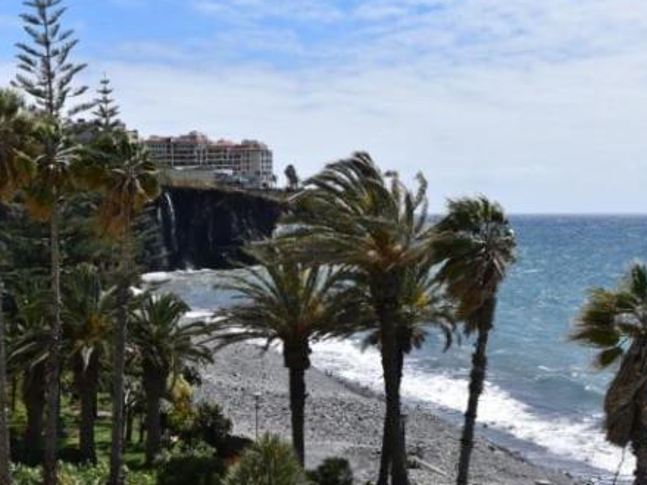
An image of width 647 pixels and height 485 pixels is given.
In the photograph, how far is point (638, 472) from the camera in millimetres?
18095

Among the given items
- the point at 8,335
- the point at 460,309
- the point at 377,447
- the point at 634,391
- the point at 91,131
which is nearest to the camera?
the point at 634,391

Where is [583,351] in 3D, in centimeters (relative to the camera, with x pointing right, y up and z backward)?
(2030, -859, -6999)

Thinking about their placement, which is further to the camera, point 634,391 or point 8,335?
point 8,335

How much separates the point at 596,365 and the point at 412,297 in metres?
8.03

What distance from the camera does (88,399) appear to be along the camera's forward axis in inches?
1066

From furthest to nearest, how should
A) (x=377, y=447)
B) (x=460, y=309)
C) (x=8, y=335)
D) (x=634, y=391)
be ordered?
(x=377, y=447) > (x=8, y=335) > (x=460, y=309) > (x=634, y=391)

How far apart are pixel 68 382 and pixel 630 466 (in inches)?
1039

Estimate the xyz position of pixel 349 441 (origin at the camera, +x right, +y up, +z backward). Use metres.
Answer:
(1.22, -9.54, -42.17)

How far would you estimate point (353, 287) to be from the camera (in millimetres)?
25011

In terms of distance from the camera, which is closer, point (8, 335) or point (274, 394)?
point (8, 335)

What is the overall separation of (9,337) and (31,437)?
11.6 feet

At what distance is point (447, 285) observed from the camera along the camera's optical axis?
77.2ft

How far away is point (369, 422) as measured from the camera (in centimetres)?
4697

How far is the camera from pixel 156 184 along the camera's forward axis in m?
24.0

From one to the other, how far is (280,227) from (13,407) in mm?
18889

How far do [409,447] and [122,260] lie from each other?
2207cm

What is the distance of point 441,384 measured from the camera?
60824mm

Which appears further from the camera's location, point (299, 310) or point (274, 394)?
point (274, 394)

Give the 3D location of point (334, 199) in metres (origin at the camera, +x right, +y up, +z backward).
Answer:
(0.28, 1.15, -23.22)

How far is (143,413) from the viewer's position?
35565 millimetres

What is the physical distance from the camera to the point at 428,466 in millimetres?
37655

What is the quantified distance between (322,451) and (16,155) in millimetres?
20135
